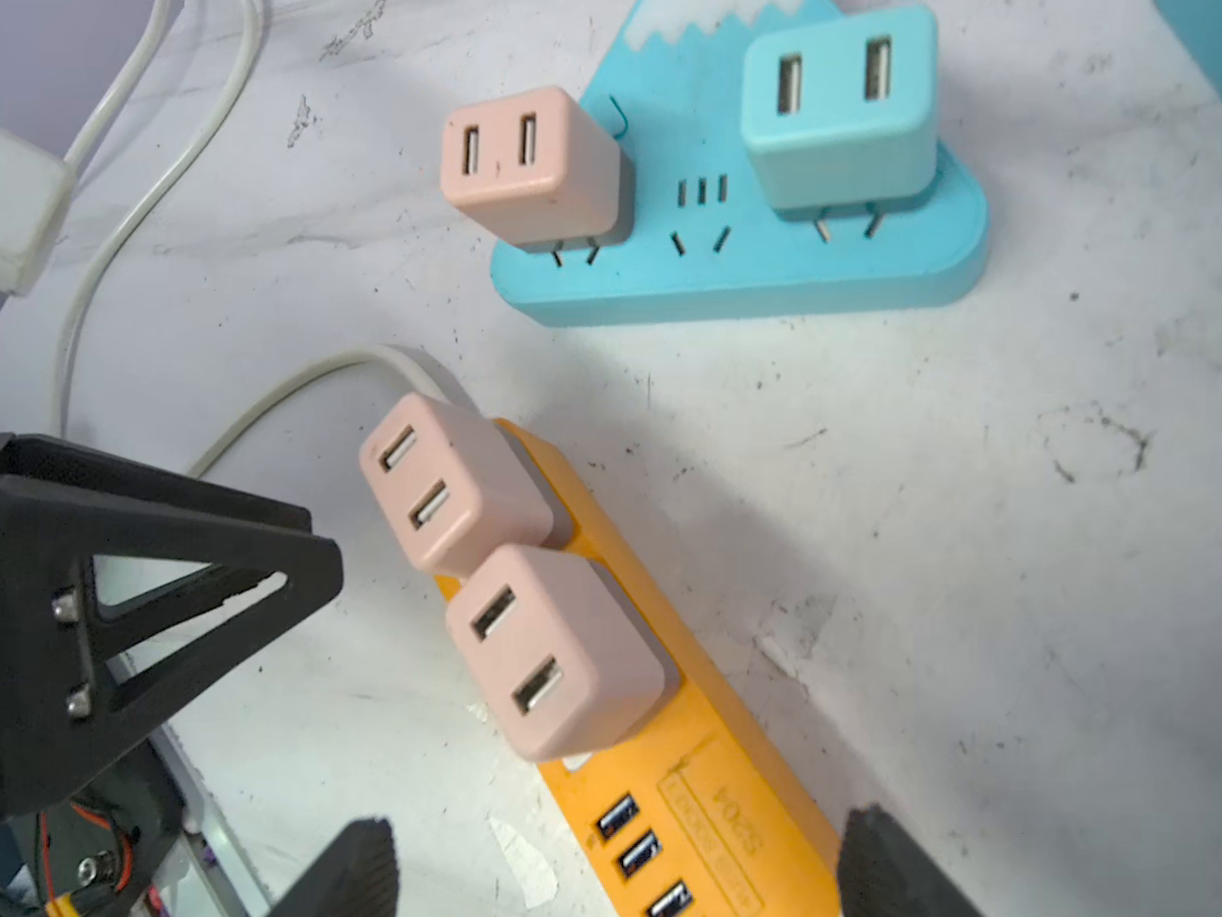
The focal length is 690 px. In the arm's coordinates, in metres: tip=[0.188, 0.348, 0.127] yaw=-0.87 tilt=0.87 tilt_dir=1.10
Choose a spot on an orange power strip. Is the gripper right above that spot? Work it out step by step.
Orange power strip: pixel (711, 713)
Where the gripper would land: (745, 785)
Error right in the image ≈ -0.008 m
Error up in the image ≈ 0.016 m
Image right, in the arm's axes = (cos(yaw), sin(yaw)) = (cos(-0.87), sin(-0.87)) = (0.645, -0.764)
Image up, in the arm's axes = (-sin(yaw), cos(yaw)) = (0.764, 0.645)
Move = error right × image right + error up × image up = -0.008 × (0.645, -0.764) + 0.016 × (0.764, 0.645) = (0.007, 0.016) m
Target = tip + move = (0.188, 0.348) + (0.007, 0.016) = (0.195, 0.364) m
Length of the move = √(0.007² + 0.016²) = 0.017 m
Lined up (within 0.02 m)? 0.017 < 0.02, so yes
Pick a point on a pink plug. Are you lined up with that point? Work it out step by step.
Pink plug: pixel (554, 650)
Where the gripper would land: (745, 785)
Error right in the image ≈ -0.027 m
Error up in the image ≈ 0.028 m
Image right, in the arm's axes = (cos(yaw), sin(yaw)) = (cos(-0.87), sin(-0.87)) = (0.645, -0.764)
Image up, in the arm's axes = (-sin(yaw), cos(yaw)) = (0.764, 0.645)
Move = error right × image right + error up × image up = -0.027 × (0.645, -0.764) + 0.028 × (0.764, 0.645) = (0.004, 0.039) m
Target = tip + move = (0.188, 0.348) + (0.004, 0.039) = (0.192, 0.387) m
Length of the move = √(0.004² + 0.039²) = 0.039 m
Lined up (within 0.02 m)? 0.039 ≥ 0.02, so no
